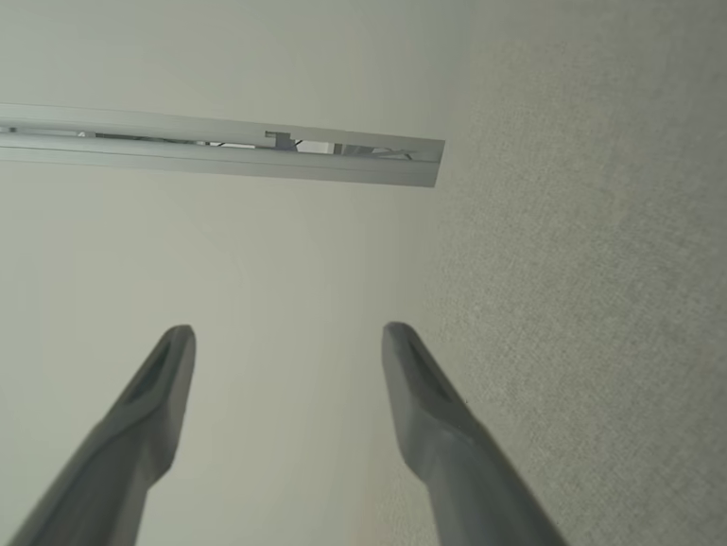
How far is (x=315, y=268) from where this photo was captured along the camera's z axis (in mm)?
732

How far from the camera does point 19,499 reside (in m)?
0.80

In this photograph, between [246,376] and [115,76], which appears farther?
[246,376]

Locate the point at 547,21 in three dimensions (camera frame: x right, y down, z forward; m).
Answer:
(0.081, -0.113, 0.226)

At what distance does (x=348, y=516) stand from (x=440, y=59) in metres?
0.88

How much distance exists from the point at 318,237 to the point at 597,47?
1.784 feet

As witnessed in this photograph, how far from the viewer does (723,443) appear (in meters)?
0.13

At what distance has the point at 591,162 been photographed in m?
0.19

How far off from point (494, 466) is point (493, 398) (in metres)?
0.17

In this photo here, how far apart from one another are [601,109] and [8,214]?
0.73 meters

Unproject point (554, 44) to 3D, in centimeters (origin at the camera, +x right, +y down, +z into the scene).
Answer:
(8.1, -9.9, 21.9)

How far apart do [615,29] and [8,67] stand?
26.66 inches

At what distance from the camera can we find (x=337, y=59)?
62.2 centimetres

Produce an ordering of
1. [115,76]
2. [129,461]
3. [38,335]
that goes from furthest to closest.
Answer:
[38,335] > [115,76] > [129,461]

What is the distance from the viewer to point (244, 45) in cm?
59.1

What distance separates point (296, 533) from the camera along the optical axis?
0.97 m

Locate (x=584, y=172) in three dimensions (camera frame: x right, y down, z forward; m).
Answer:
(0.083, -0.038, 0.192)

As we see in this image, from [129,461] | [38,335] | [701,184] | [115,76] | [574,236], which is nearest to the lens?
[129,461]

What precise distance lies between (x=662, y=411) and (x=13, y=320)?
0.83 metres

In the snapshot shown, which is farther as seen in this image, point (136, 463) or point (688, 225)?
point (688, 225)

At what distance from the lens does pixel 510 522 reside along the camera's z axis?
0.06 m

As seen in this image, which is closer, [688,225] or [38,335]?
[688,225]

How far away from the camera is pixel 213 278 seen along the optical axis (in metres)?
0.70
